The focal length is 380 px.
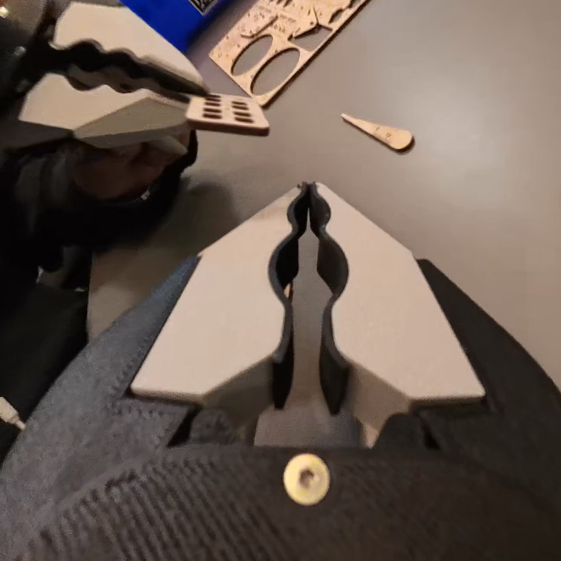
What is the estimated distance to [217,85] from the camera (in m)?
0.361

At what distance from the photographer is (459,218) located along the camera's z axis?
6.11 inches

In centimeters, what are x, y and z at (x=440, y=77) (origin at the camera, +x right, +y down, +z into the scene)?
(8.9, -11.3, 18.7)

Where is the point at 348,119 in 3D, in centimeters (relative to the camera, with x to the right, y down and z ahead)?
(4.2, -10.0, 21.6)

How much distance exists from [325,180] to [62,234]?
25.4 cm

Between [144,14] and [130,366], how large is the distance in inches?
19.63

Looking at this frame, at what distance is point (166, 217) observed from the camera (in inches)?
12.63

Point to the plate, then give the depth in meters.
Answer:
(228, 114), 0.125 meters

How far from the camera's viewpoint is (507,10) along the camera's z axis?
0.570 ft

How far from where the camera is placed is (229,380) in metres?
0.071

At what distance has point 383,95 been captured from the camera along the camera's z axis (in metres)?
0.210

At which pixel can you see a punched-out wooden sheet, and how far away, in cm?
[317,9], 29.1 cm

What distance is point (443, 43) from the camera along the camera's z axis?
19.5cm

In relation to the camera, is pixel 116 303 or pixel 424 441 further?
pixel 116 303

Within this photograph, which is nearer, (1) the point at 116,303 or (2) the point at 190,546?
(2) the point at 190,546

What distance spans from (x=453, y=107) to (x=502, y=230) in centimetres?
7.7

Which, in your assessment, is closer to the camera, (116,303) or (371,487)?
(371,487)

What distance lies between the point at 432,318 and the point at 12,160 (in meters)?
0.408

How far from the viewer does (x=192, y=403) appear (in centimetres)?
6.9
